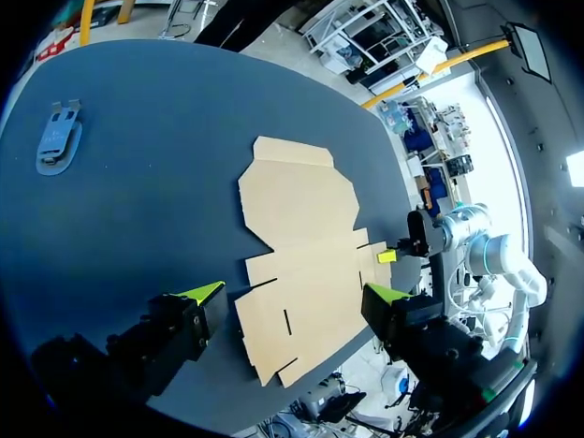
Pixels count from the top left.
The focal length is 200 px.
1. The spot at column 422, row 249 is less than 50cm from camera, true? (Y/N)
Y
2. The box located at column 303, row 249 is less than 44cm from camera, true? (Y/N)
Y
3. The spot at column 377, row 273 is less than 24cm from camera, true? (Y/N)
N
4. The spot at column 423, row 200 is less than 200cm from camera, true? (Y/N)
N
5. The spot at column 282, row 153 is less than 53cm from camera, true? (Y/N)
Y
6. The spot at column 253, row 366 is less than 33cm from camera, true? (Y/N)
Y
